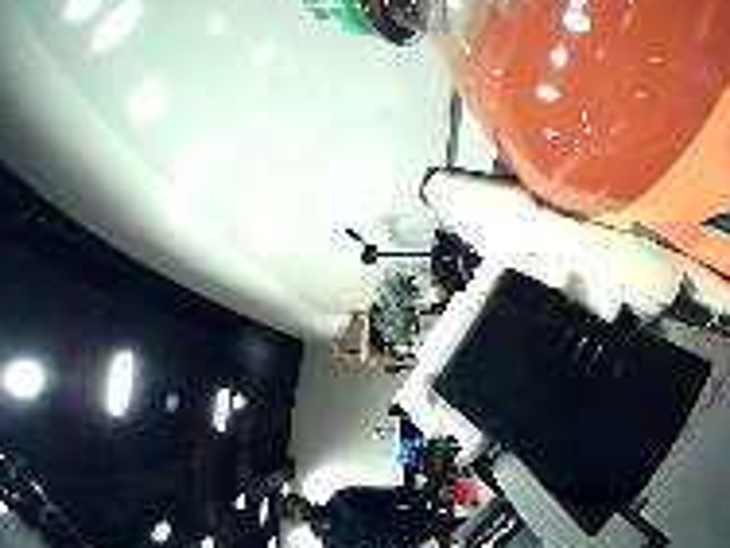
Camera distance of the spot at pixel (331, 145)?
36.8 inches
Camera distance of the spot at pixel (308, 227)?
60.4 inches
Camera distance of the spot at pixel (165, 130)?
37.4 inches
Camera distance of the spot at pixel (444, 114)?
28.8 inches
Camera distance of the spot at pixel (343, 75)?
26.4 inches
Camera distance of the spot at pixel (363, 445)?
223.7 inches
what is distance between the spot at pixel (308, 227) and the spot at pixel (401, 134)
32.7 inches
